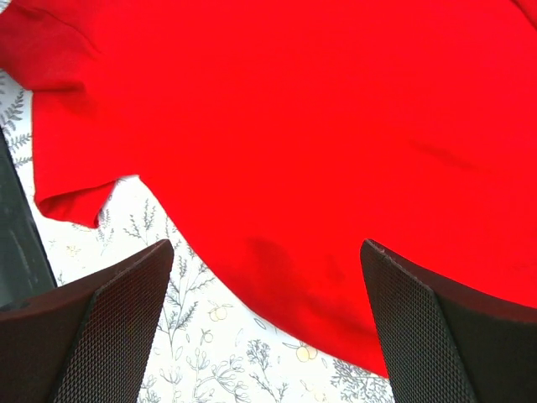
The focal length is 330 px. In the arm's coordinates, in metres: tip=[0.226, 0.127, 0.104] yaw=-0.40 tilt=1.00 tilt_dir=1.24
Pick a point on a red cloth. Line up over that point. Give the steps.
Red cloth: at (295, 130)
Where the gripper would land: (281, 247)
Error right in the image ≈ 0.010 m
Error up in the image ≈ 0.086 m
Image right, in the arm's axes = (cos(yaw), sin(yaw)) = (cos(-0.40), sin(-0.40)) = (0.921, -0.389)
Image up, in the arm's axes = (-sin(yaw), cos(yaw)) = (0.389, 0.921)
Move = error right × image right + error up × image up = 0.010 × (0.921, -0.389) + 0.086 × (0.389, 0.921) = (0.043, 0.075) m
New position = tip + move = (0.226, 0.127) + (0.043, 0.075) = (0.269, 0.202) m
Distance to move = √(0.043² + 0.075²) = 0.086 m
Lined up before moving (within 0.02 m)? 0.086 ≥ 0.02, so no
